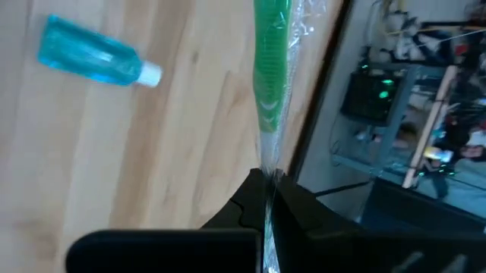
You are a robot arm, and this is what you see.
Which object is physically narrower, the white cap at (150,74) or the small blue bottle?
the white cap
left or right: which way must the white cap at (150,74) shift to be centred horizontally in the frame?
right
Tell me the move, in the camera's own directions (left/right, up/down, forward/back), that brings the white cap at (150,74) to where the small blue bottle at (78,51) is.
left by 0.04 meters, up by 0.01 meters, back by 0.05 meters
